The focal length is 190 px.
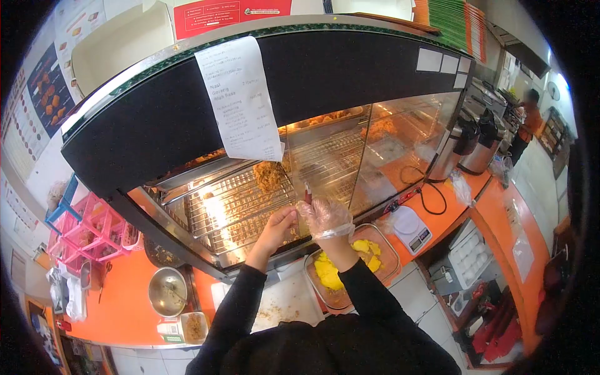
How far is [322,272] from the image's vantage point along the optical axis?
0.573 meters

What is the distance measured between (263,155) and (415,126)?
70.5cm

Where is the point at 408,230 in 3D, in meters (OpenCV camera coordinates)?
(0.471, 0.171, 0.630)

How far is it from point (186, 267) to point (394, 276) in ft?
2.622

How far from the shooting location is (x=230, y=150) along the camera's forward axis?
0.178 metres

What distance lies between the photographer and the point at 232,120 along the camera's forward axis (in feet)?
0.510

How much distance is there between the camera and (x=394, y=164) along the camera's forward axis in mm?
720

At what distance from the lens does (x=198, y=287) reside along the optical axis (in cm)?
58.9

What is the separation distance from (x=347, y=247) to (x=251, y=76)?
328mm

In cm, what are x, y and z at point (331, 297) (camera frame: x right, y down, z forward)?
(14.2, 36.3, 54.3)

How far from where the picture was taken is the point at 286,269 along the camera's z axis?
1.983ft

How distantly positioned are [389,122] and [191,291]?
929mm

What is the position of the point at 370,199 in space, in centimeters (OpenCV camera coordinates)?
(28.8, 4.4, 62.6)

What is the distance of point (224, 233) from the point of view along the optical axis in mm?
591

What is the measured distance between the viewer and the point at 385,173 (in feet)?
2.405

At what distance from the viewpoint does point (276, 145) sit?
197mm

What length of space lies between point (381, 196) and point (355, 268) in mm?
357
